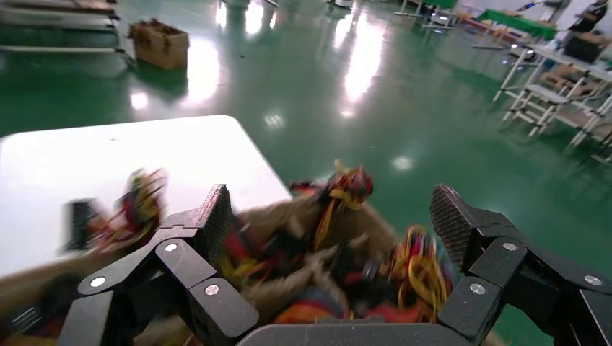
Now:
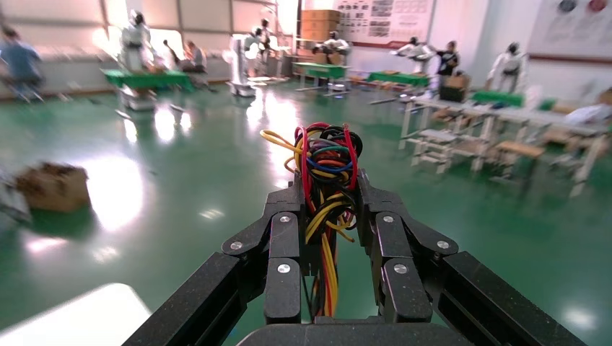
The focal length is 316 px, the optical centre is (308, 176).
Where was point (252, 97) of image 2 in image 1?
[348, 9]
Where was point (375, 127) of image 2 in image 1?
[468, 73]
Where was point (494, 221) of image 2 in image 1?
[575, 198]
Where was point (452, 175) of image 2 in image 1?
[543, 142]
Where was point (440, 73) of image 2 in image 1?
[573, 28]
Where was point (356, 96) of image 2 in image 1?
[457, 35]
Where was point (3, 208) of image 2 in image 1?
[119, 51]
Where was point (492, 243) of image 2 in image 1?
[565, 216]
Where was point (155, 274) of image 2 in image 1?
hidden
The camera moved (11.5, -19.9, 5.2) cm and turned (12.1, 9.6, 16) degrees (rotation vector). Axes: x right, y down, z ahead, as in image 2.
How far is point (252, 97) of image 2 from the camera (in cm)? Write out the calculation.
Same point in image 1: (348, 9)
Lens distortion: small
With the camera's turn undone = (348, 9) rotated by (-12.1, -9.6, -16) degrees = (259, 89)
Parallax in y = 89 − 97 = -8 px, too small to triangulate
Estimated depth ≈ 642.2 cm
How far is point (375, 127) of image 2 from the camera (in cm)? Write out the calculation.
Same point in image 1: (468, 73)
Lens distortion: small
With the camera's turn undone = (468, 73) rotated by (-12.1, -9.6, -16) degrees = (379, 118)
Parallax in y = 118 − 127 = -9 px, too small to triangulate
Estimated depth ≈ 507.2 cm
